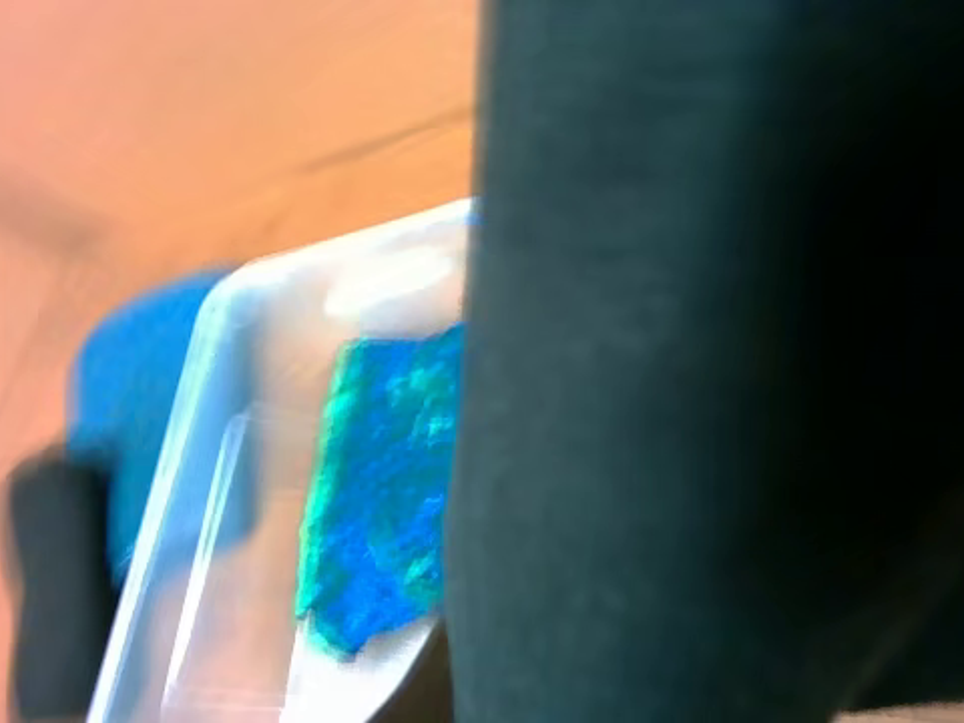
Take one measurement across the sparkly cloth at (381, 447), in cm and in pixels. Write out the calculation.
Actual span ≈ 21.3 cm
Endpoints: (364, 644), (391, 339)
Span in pixels = sqrt((391 - 364)^2 + (644 - 339)^2) = 306 px
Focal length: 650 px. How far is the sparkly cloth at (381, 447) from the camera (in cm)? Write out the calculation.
Distance = focal length * actual span / span in pixels = 650 * 21.3 / 306 = 45.2 cm
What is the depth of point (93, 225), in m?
0.870
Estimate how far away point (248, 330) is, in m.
0.493
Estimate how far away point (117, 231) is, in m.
0.881
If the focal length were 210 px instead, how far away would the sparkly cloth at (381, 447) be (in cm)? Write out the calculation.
Distance = focal length * actual span / span in pixels = 210 * 21.3 / 306 = 14.6 cm
